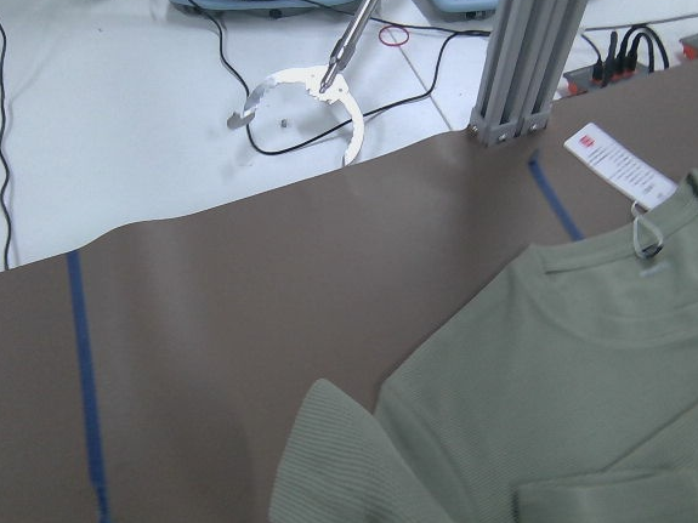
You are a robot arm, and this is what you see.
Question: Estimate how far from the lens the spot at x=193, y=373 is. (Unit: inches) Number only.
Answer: 16.5

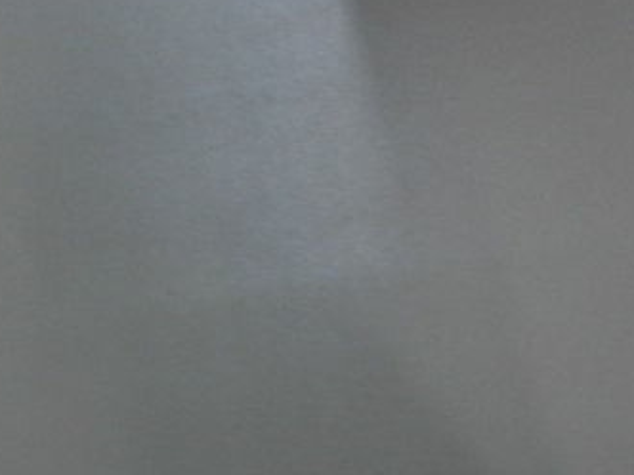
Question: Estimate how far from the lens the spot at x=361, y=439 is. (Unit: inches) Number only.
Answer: 13.4

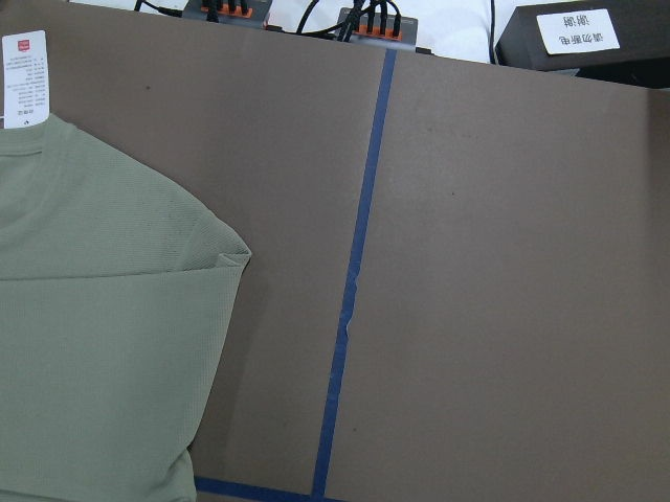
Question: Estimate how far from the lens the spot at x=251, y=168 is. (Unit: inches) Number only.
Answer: 16.9

